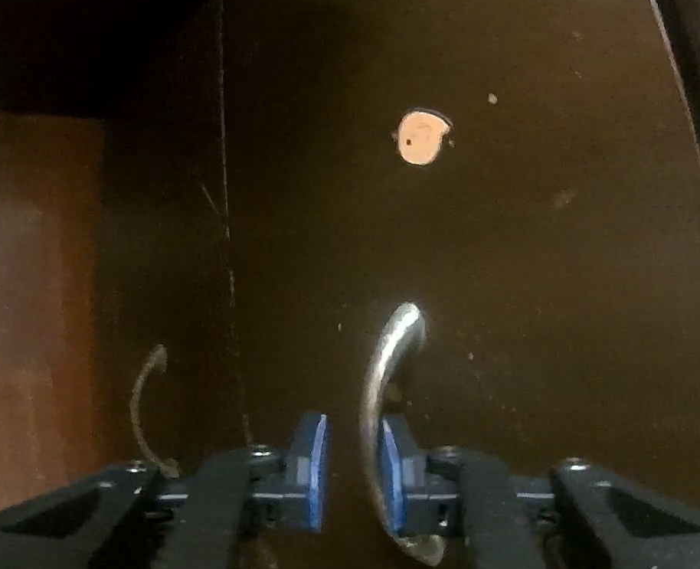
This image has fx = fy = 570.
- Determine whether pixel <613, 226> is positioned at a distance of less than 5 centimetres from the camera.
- No.
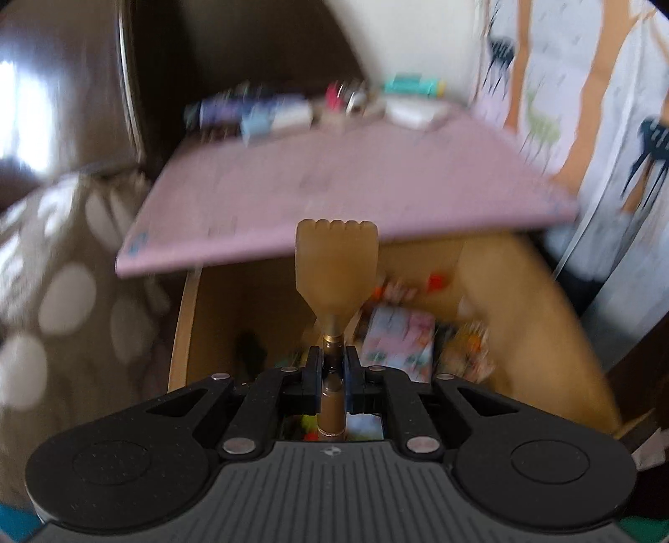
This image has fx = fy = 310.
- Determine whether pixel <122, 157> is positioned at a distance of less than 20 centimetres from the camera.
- No.
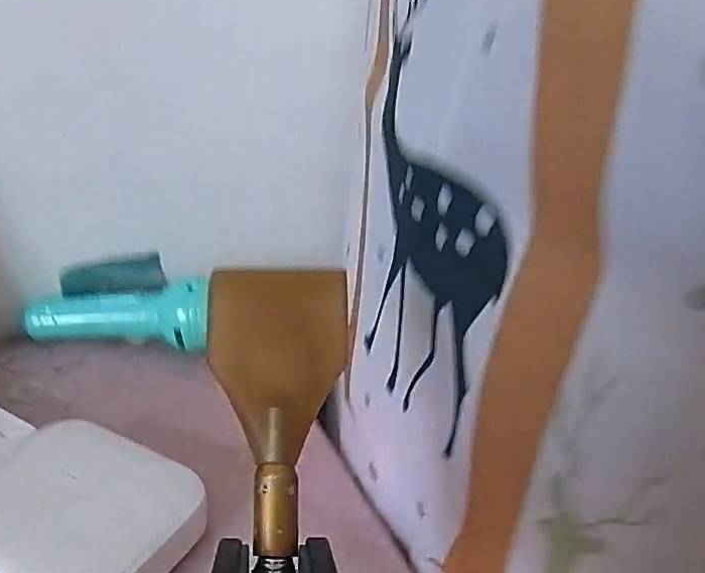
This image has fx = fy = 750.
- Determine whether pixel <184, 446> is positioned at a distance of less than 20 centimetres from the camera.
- No.
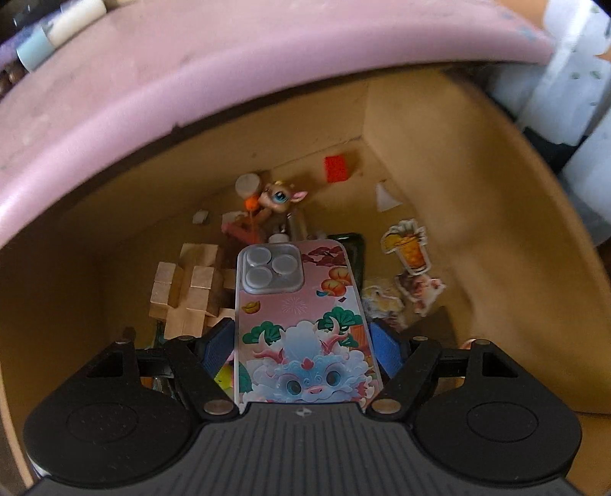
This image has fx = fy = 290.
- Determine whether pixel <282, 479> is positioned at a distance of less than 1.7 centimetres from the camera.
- No.
